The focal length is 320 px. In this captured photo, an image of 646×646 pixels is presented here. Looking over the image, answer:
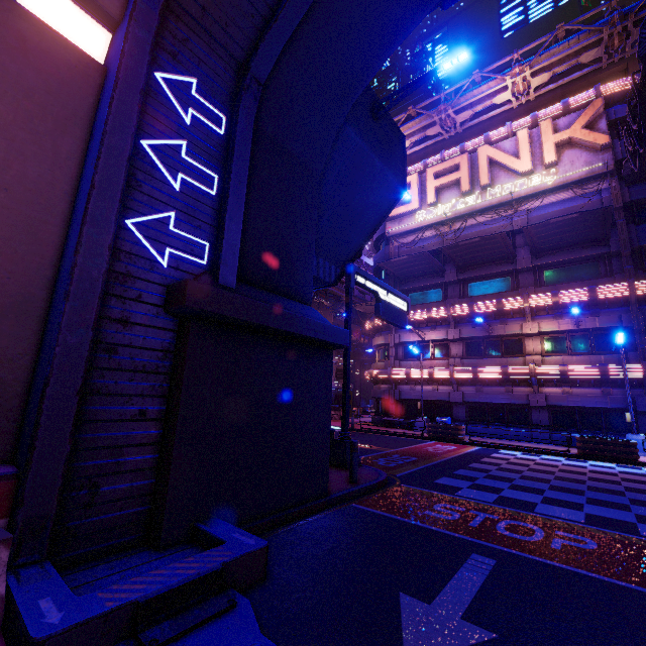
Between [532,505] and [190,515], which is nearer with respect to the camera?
[190,515]

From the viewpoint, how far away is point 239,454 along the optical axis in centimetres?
573

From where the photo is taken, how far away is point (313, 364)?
7.52 metres

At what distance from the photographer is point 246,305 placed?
19.2 ft

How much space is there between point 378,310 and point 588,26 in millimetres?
22580

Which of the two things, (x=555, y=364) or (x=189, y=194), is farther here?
(x=555, y=364)

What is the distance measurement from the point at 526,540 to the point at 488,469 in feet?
22.5

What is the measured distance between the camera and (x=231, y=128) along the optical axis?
6.77m

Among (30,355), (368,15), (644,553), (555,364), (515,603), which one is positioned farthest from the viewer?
(555,364)

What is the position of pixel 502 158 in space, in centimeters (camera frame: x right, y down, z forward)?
(1303, -1193, 2348)

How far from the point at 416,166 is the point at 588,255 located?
51.1ft

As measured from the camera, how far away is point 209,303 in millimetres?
5258

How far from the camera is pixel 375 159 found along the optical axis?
458 inches

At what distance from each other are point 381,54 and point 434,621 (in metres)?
11.3

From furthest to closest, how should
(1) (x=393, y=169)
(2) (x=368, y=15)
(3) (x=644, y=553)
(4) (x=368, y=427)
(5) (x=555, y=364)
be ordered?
1. (4) (x=368, y=427)
2. (5) (x=555, y=364)
3. (1) (x=393, y=169)
4. (2) (x=368, y=15)
5. (3) (x=644, y=553)

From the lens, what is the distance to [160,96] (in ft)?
18.7

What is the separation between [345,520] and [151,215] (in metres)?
6.75

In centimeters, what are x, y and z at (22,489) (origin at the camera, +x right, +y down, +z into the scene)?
(-339, 188, 365)

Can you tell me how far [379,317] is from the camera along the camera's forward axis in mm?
13750

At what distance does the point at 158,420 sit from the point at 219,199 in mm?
4239

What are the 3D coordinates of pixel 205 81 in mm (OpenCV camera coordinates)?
(-2345, -4821, 6441)

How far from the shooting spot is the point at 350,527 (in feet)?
20.4

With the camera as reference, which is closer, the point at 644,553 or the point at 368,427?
the point at 644,553
